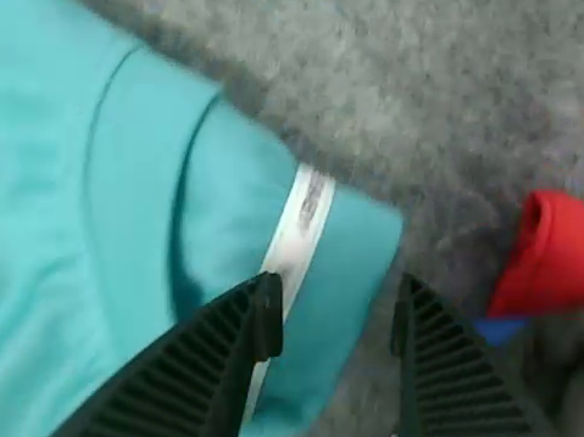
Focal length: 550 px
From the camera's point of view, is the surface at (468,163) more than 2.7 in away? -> yep
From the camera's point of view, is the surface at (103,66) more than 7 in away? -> nope
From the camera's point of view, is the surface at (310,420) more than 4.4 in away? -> yep
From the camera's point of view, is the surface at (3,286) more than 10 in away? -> nope
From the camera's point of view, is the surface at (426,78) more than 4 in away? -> yep
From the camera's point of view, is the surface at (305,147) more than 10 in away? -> nope
